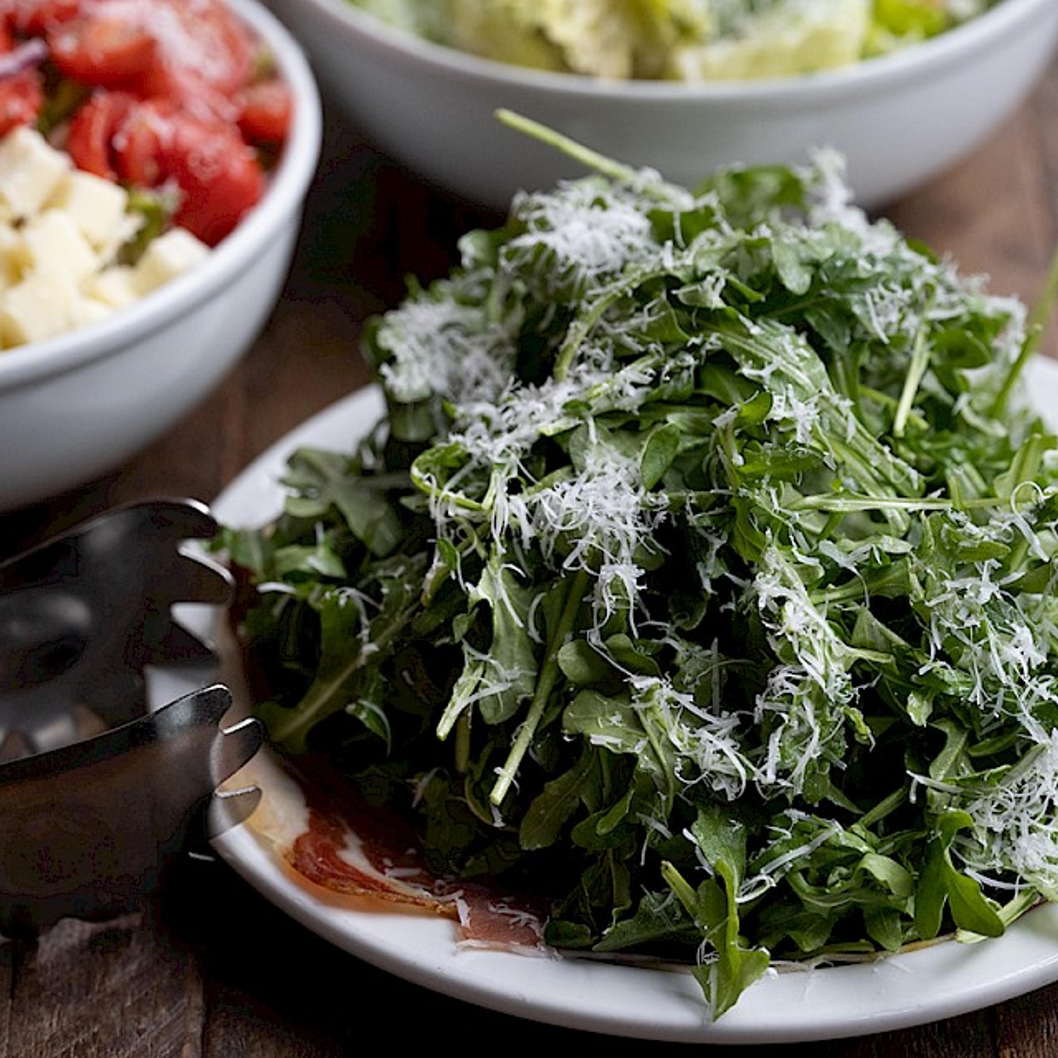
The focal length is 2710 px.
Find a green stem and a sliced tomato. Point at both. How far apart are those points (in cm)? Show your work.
Green stem: pixel (542, 685), depth ~ 58.3 cm
Sliced tomato: pixel (213, 178), depth ~ 72.6 cm
Difference in the image plane ~ 15.0 cm
Depth difference = 72.6 - 58.3 = 14.3 cm
Total distance = sqrt(difference in the image plane**2 + depth difference**2) = sqrt(15.0**2 + 14.3**2) = 20.7 cm
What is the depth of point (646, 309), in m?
0.613
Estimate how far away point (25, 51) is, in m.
0.729
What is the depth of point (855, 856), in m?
0.567
